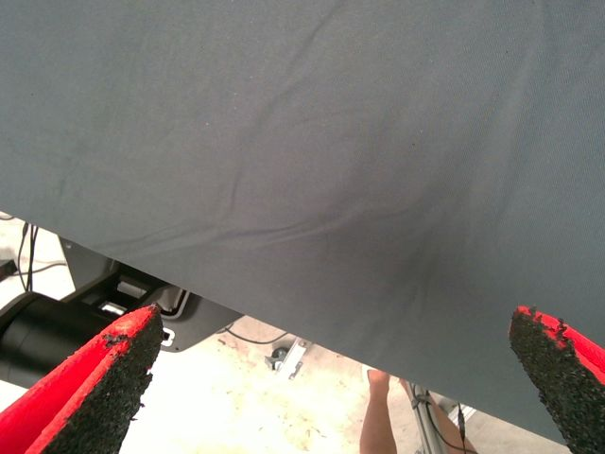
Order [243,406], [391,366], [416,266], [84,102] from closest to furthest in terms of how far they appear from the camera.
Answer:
[84,102], [416,266], [391,366], [243,406]

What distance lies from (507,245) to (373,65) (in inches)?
6.61

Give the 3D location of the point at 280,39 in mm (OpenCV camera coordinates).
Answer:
(-18, -116, 228)

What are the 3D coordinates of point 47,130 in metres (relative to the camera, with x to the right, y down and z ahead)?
(-0.171, -0.061, 0.236)

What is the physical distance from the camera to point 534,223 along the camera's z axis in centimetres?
27.3

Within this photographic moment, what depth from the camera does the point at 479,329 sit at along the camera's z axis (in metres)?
0.298

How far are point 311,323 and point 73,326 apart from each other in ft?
1.284

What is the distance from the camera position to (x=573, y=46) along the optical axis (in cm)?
23.6

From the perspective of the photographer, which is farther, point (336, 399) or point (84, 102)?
point (336, 399)

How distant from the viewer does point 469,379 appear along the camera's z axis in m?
0.312

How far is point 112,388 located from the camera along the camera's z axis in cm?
7.3

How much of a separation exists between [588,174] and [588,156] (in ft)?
0.044

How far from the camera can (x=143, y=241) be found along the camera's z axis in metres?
0.261

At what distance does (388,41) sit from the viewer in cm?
23.1

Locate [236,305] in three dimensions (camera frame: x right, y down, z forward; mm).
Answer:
(-55, 64, 280)

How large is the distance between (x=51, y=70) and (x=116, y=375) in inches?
9.16

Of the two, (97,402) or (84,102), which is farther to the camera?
(84,102)

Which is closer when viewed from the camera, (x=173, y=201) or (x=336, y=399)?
(x=173, y=201)

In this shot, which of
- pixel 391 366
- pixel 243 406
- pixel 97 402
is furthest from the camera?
pixel 243 406

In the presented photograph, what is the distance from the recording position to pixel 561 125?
251mm

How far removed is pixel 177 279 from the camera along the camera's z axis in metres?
0.271

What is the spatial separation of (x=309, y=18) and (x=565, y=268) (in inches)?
10.59

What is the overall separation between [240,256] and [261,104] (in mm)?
109
